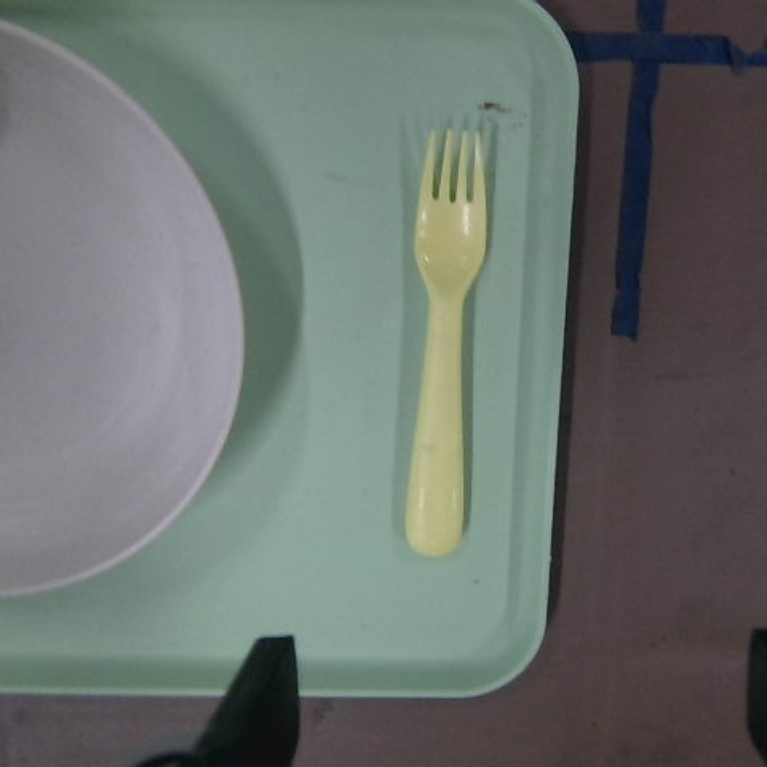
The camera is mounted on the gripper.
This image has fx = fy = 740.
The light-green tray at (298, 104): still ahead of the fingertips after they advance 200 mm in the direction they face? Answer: nope
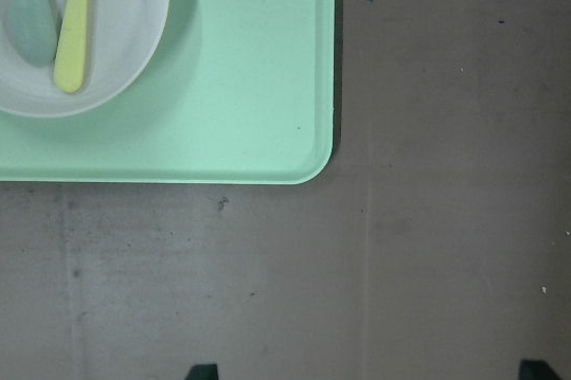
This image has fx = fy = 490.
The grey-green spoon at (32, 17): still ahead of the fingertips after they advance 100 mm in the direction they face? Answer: yep
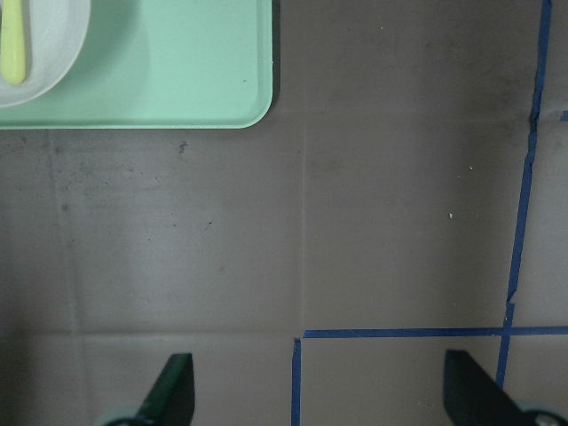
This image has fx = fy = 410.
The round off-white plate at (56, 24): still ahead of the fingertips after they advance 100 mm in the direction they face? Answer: yep
